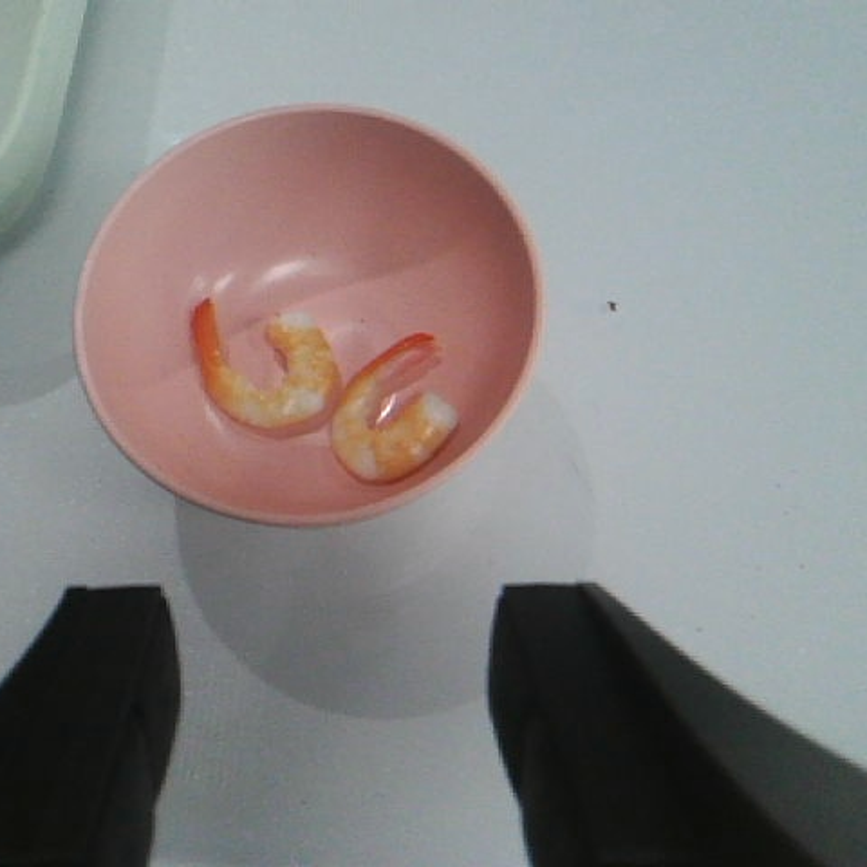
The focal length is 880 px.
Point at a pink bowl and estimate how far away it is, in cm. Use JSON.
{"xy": [344, 215], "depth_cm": 30.8}
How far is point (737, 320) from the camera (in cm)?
30.7
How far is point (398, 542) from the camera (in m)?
0.288
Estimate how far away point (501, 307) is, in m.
0.275
